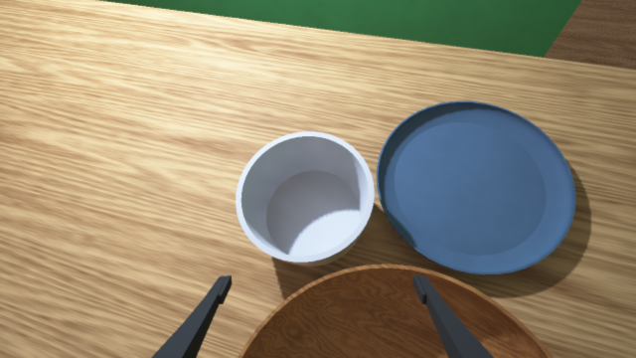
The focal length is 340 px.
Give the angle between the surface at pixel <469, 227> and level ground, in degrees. 0 deg
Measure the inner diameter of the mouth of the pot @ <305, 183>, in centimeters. 10 cm
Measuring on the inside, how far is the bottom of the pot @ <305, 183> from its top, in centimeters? 5 cm
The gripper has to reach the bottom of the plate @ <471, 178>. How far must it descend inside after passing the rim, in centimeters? 1 cm
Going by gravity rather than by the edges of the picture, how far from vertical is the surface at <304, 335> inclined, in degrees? 54 deg
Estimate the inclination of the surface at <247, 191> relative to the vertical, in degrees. 6 deg
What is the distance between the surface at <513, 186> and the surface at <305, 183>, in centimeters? 18 cm
